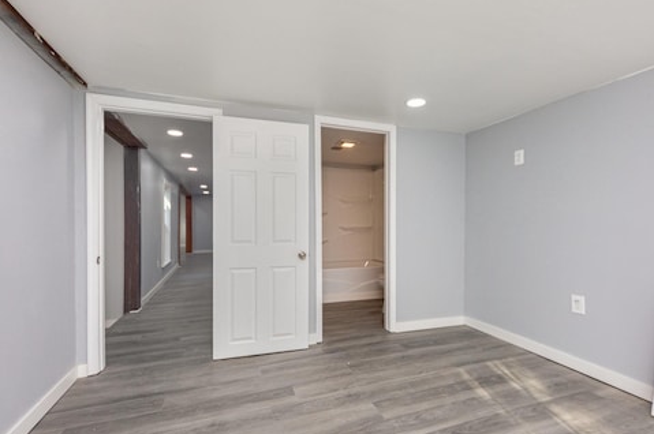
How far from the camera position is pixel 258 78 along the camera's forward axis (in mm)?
2375

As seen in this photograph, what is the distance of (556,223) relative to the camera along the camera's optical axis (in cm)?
254

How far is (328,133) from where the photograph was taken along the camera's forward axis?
3704 millimetres

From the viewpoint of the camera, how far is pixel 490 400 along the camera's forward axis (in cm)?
194

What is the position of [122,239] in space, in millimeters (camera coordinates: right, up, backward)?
(-2426, -286, -4041)

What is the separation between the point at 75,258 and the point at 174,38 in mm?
1765

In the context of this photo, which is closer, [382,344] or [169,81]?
[169,81]

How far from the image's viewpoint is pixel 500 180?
3.12m

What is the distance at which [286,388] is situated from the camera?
87.1 inches

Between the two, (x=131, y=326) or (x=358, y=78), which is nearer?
(x=358, y=78)

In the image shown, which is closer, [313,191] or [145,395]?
[145,395]

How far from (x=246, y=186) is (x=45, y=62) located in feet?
4.65

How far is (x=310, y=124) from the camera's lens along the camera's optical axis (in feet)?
10.2

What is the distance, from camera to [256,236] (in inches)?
113

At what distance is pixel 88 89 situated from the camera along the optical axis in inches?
103

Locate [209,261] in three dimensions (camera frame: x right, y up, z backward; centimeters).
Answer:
(-352, -139, -1006)

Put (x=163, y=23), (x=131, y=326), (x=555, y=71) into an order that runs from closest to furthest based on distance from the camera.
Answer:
(x=163, y=23), (x=555, y=71), (x=131, y=326)

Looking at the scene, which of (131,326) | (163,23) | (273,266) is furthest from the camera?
(131,326)

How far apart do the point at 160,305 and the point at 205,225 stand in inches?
334

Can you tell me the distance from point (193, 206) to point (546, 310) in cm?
1222

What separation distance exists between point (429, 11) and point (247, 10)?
2.91 ft

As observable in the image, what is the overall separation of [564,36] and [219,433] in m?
2.89

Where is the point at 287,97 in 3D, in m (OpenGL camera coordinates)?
(-0.31, 0.98, -2.72)
